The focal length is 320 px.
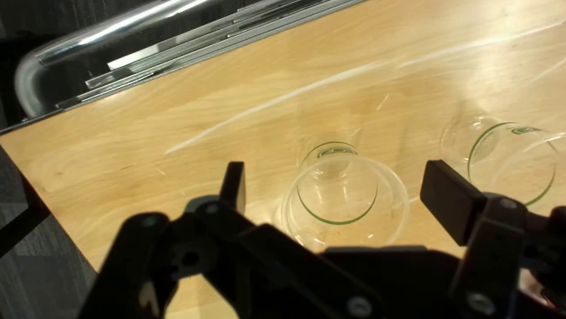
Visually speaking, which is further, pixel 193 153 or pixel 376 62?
pixel 193 153

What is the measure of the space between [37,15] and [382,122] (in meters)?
1.291

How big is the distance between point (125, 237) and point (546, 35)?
0.365 m

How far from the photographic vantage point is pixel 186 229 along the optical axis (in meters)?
0.104

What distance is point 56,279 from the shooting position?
153.6 centimetres

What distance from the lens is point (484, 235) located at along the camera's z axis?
87 millimetres

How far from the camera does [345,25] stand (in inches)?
11.52

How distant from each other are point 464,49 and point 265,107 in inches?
7.49

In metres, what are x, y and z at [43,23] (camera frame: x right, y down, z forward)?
(-0.817, -0.467, 1.107)

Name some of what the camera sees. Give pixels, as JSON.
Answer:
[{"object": "clear cup", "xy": [345, 195]}]

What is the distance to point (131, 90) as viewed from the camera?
12.72 inches

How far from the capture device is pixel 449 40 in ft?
0.962

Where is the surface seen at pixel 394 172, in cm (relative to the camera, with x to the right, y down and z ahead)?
(11.6, 1.2, 34.0)

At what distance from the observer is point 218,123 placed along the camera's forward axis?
33.1cm

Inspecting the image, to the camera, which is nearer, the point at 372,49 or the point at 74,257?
the point at 372,49

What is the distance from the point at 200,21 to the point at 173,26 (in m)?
0.028

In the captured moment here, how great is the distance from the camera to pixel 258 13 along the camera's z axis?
30.8 centimetres

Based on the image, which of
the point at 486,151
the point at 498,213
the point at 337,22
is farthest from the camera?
the point at 486,151
